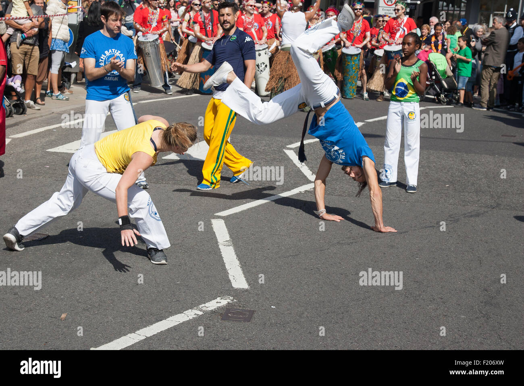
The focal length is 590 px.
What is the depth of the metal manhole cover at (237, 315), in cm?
444.1
